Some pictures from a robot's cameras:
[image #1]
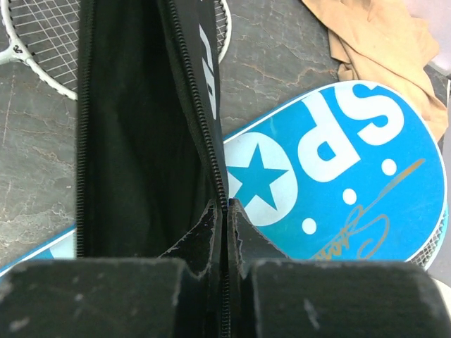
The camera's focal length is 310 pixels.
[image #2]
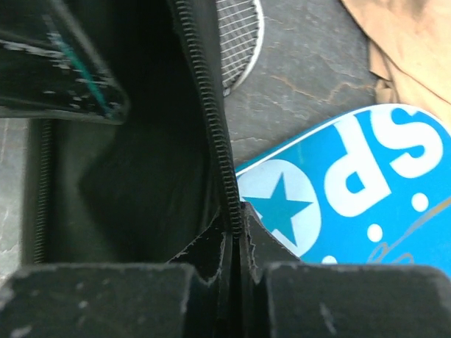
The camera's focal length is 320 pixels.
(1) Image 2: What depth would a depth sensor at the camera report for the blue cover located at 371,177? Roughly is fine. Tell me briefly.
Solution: I'd estimate 35 centimetres.
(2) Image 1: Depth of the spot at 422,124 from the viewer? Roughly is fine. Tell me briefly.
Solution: It's about 40 centimetres away.
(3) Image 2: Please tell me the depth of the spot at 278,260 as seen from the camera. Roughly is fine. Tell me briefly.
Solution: It's roughly 8 centimetres from the lens.
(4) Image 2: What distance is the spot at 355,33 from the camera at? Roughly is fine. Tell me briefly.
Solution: Approximately 40 centimetres.
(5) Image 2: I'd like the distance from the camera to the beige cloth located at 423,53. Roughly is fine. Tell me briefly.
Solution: Around 38 centimetres.
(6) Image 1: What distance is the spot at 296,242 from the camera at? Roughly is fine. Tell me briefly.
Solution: Maybe 33 centimetres.
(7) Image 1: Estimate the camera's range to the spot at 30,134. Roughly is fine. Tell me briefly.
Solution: 29 centimetres from the camera.
